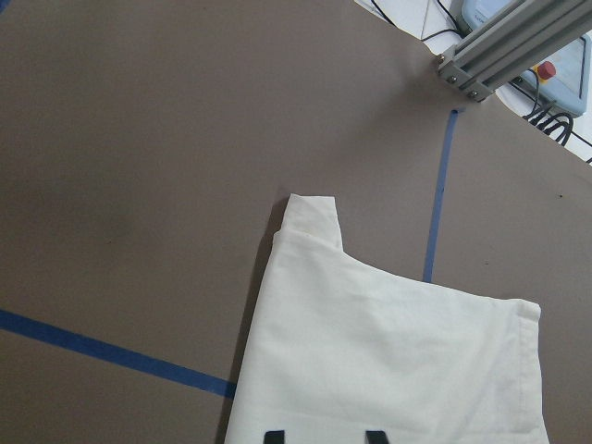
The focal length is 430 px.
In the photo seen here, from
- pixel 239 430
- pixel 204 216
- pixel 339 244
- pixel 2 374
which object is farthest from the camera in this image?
pixel 339 244

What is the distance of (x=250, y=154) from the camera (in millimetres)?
352

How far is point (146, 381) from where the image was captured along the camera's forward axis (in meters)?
0.274

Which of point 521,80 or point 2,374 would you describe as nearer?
point 2,374

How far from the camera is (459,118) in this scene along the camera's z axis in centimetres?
48.3

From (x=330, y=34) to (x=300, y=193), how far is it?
0.586 feet

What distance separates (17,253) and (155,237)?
8.2cm

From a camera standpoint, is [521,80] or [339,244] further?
[521,80]

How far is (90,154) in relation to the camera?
296 millimetres

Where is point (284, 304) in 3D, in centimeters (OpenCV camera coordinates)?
(-0.9, 6.1, 32.5)

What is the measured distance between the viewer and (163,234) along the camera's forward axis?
0.303 m

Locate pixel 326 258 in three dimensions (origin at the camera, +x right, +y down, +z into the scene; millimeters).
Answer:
(25, 28, 352)

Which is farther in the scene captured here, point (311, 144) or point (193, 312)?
point (311, 144)

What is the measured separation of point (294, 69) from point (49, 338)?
0.957ft

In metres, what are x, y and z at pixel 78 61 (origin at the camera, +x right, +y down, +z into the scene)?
(-0.157, -0.118, 0.309)

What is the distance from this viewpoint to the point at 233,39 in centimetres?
37.5

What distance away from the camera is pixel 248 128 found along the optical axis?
35.8 cm

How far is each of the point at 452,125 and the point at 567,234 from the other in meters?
0.201

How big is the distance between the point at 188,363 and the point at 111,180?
13.5cm

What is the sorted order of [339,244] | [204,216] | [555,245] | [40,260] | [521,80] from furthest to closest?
[521,80], [555,245], [339,244], [204,216], [40,260]

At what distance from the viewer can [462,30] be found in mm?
709

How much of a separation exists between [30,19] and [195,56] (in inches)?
4.63

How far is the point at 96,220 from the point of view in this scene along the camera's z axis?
0.939ft
